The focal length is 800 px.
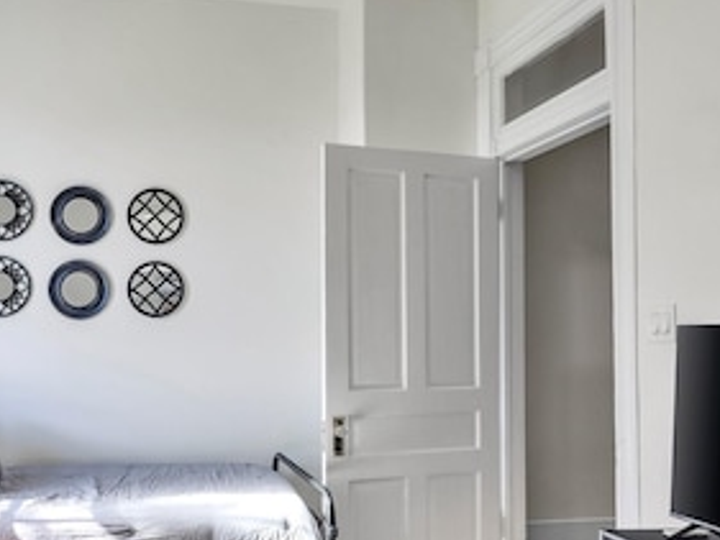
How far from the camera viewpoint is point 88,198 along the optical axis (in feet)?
13.2

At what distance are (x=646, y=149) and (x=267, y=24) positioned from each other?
2.34 m

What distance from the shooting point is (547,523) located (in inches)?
177

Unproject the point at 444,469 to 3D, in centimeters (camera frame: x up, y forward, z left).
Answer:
(-95, 372, -39)

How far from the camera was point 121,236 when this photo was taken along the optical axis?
4070 mm

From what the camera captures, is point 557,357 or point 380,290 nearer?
point 380,290

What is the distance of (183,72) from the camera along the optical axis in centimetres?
427

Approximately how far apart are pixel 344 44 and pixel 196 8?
2.66 ft

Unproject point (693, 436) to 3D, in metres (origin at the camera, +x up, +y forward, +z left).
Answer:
(-0.47, 2.22, -0.91)

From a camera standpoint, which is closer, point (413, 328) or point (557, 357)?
point (413, 328)

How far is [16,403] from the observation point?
12.6ft

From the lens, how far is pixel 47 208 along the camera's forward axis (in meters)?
3.98

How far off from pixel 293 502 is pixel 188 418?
1227mm

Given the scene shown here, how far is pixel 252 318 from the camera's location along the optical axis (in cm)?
422

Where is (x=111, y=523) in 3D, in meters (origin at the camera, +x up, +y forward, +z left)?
(-0.91, 2.72, 0.89)

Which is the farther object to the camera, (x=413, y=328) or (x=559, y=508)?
(x=559, y=508)

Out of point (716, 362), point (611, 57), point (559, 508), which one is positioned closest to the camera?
point (716, 362)

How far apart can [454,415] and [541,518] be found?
117 centimetres

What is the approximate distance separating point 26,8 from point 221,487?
264 centimetres

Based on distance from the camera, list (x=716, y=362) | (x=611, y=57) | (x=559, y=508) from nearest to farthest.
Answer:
(x=716, y=362), (x=611, y=57), (x=559, y=508)

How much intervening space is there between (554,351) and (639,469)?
5.98 feet

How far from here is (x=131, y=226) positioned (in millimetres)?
4082

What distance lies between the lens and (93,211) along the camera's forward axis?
405cm
